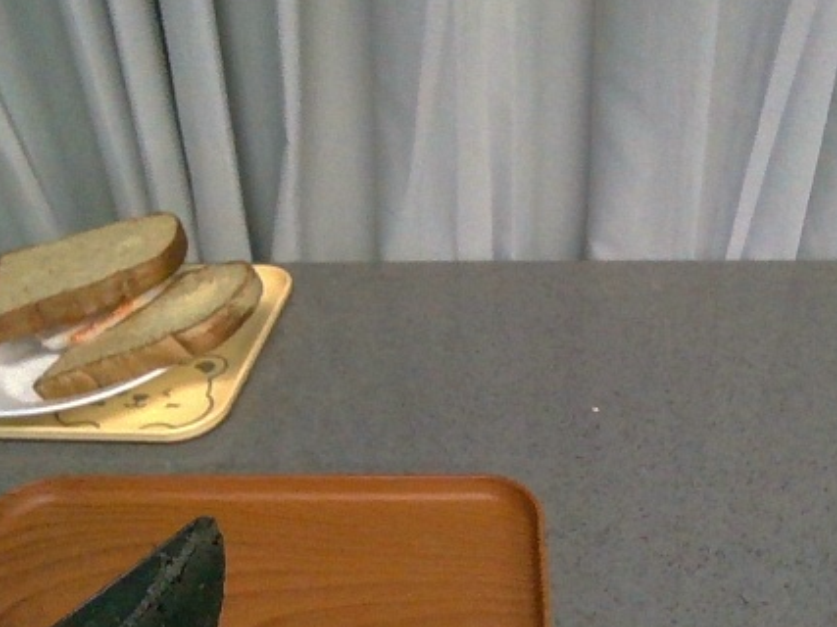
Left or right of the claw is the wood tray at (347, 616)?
Left.
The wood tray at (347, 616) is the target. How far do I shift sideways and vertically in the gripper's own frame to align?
7.3 centimetres left and 22.2 centimetres down.
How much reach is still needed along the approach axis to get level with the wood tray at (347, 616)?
18.9 centimetres.
